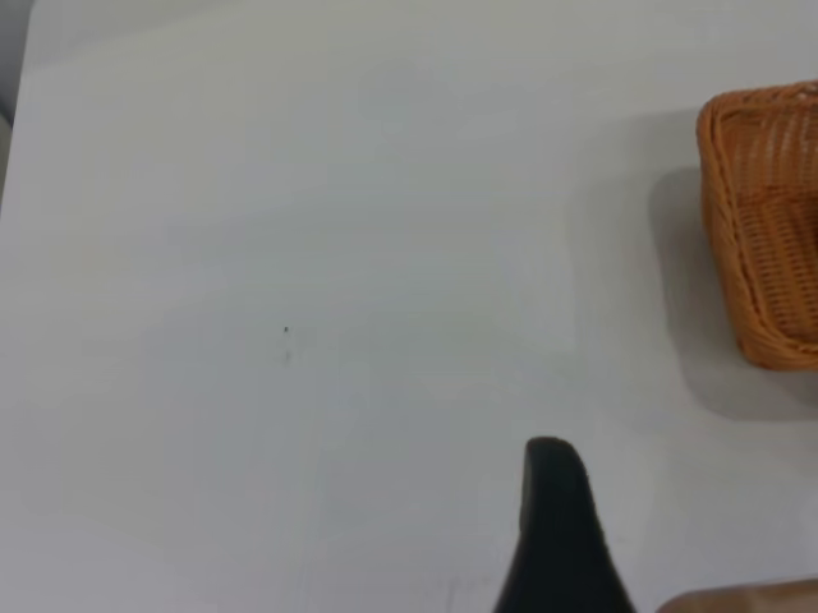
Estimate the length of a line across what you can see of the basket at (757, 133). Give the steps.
True size ≈ 17.7 cm
Opposite edges: (757, 90), (757, 364)
Apparent size = 364 - 90 = 274 px
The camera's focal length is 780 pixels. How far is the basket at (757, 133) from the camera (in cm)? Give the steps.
Depth = focal length × true size / apparent size = 780 × 17.7 / 274 = 50.4 cm
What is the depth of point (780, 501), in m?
0.482
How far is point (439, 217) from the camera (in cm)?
58.9
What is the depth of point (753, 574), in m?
0.461
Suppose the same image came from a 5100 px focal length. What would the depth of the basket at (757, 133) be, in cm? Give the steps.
Depth = focal length × true size / apparent size = 5100 × 17.7 / 274 = 329.5 cm
